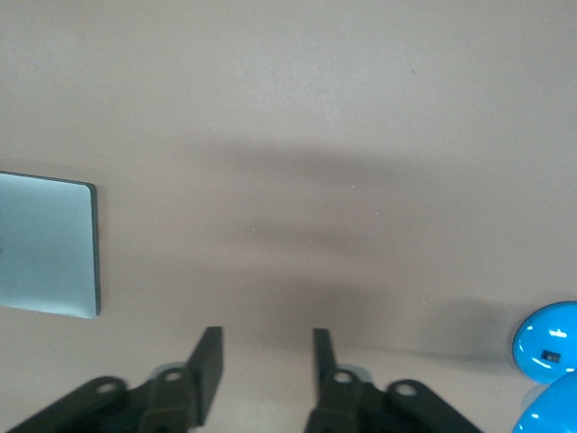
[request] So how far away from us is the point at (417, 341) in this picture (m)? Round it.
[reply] Somewhere near 0.53 meters.
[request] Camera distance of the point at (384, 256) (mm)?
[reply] Around 496 millimeters.
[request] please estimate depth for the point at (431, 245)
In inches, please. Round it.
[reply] 19 inches from the camera.
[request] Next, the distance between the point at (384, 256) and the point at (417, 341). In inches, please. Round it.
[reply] Approximately 6 inches.
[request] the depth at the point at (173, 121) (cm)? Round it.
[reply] It's about 47 centimeters away.
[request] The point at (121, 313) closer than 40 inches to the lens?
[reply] yes
